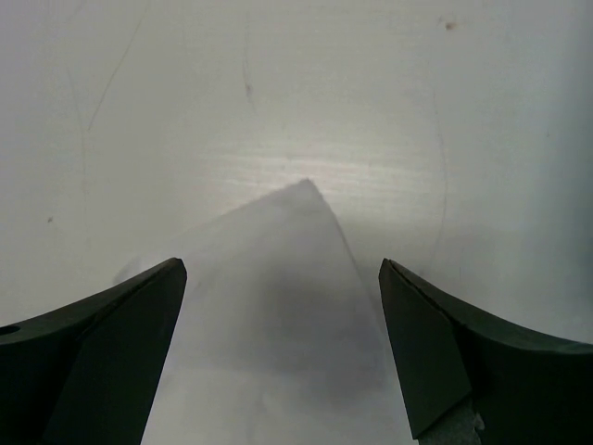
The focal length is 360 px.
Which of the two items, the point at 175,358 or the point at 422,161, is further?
the point at 175,358

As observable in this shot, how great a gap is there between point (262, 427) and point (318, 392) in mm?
46

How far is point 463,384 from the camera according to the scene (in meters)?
0.077

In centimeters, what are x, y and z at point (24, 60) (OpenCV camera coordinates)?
(-19.8, -12.2, 26.1)

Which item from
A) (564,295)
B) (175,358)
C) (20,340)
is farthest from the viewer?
(175,358)

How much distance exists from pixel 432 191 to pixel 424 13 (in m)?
0.112

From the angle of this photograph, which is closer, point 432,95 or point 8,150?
point 432,95

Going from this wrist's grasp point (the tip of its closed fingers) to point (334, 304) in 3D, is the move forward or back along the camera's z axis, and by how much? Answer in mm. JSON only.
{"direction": "forward", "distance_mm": 88}

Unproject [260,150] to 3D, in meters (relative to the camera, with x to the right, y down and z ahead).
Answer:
(-0.024, -0.051, 0.241)

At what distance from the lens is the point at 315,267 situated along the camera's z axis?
23.8cm

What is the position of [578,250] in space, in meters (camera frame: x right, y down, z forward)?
(0.171, 0.014, 0.217)

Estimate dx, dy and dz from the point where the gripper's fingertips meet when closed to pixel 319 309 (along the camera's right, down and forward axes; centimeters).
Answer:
(2.1, 3.7, 8.9)

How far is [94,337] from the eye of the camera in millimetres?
83

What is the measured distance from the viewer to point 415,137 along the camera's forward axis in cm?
22.8

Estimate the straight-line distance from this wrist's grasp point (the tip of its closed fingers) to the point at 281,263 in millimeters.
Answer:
92

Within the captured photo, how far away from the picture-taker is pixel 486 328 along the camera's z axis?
3.15 inches

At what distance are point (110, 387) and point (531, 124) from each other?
9.91 inches

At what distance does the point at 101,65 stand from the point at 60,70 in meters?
0.032

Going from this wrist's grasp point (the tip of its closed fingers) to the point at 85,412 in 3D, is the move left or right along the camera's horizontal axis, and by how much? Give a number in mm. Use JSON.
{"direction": "left", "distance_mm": 41}

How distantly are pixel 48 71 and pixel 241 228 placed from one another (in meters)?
0.182

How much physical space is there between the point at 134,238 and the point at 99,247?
0.028 m

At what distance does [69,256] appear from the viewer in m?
0.261

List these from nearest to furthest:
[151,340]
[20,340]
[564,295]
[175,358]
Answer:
1. [20,340]
2. [151,340]
3. [564,295]
4. [175,358]

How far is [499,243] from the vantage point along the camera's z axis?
8.79 inches

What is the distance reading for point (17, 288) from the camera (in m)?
0.267

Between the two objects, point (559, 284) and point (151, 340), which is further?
point (559, 284)

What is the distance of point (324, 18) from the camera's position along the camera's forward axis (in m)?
0.233
